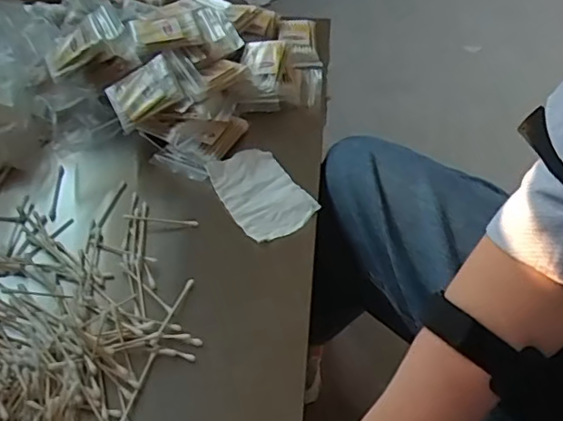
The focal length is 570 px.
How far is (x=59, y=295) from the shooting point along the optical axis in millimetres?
483

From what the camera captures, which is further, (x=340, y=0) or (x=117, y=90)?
(x=340, y=0)

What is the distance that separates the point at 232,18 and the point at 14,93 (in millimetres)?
259

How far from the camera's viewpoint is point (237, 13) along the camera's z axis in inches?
26.87

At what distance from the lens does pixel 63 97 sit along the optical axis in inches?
24.20

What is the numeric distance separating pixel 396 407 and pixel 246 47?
0.437m

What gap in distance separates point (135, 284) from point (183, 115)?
18.7cm

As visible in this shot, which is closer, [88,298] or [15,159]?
[88,298]

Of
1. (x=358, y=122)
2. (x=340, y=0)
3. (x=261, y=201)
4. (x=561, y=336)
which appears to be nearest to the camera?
(x=561, y=336)

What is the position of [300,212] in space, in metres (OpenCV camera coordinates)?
(0.018, 0.002, 0.552)

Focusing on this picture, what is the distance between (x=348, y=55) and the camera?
1.521 meters

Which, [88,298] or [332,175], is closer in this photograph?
[88,298]

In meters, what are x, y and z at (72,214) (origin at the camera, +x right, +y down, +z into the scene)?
(-0.204, 0.004, 0.550)

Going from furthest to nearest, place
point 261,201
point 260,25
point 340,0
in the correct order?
point 340,0 > point 260,25 > point 261,201

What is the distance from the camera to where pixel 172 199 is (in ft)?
1.884

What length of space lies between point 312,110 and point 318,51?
4.61 inches

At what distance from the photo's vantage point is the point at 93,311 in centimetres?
48.2

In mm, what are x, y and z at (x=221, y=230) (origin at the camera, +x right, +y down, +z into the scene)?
(-58, 19, 542)

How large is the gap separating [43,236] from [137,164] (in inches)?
4.94

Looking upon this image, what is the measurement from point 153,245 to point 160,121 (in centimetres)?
14.3

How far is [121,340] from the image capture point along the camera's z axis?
458mm

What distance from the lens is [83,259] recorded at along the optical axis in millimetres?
516

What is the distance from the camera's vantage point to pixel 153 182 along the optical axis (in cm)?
59.5
